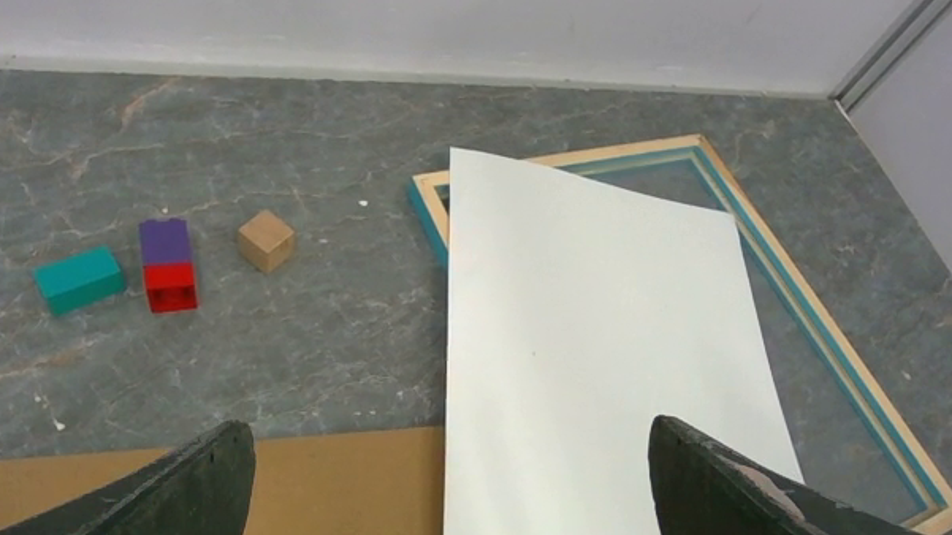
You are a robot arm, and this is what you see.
Estimate how far the teal block at (84,277) sits to the left or right of the gripper tips. Answer: left: 24.9 centimeters
Is 70 centimeters more than the distance from the fingertips to the small wooden cube at (266,241)? (Y/N) Answer: Y
If the gripper were to line up with the purple-and-red block at (163,233), would it shift left or right? Answer: left
